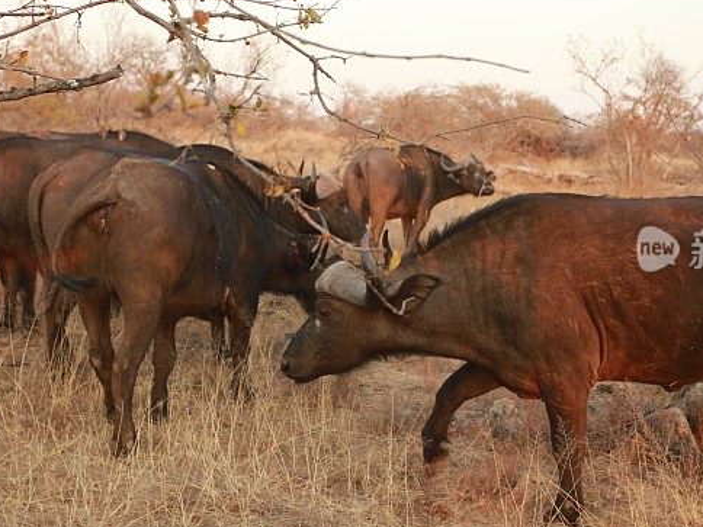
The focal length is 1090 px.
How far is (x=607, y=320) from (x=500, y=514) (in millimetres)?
1078

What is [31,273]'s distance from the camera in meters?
9.63

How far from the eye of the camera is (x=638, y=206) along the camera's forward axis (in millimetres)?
5363

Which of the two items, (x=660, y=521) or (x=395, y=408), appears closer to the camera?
(x=660, y=521)

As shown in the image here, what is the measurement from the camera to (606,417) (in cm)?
657

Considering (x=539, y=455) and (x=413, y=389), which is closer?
(x=539, y=455)

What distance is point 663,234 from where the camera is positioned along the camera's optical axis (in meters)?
5.20

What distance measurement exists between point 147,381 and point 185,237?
1.77 m

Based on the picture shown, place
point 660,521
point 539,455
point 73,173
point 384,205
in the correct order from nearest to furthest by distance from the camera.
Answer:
point 660,521
point 539,455
point 73,173
point 384,205

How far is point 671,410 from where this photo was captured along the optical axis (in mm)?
6293

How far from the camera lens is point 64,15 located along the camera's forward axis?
10.8 feet

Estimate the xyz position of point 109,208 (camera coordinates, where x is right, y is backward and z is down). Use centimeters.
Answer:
(-132, -602, -30)

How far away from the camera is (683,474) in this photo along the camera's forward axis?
232 inches

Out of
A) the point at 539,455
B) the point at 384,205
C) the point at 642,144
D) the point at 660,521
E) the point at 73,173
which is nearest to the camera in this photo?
the point at 660,521

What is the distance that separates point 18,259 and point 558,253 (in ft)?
19.3

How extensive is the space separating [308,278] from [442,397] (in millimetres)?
2353

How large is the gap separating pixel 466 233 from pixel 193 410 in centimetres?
229

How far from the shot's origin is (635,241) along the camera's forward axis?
523 centimetres

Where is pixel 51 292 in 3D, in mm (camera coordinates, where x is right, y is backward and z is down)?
(-2155, -7917, 208)

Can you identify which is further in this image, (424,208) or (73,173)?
(424,208)

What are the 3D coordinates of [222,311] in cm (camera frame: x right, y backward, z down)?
(-82, -700, 31)

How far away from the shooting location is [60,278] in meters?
6.23

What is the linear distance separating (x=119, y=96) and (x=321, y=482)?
2212cm
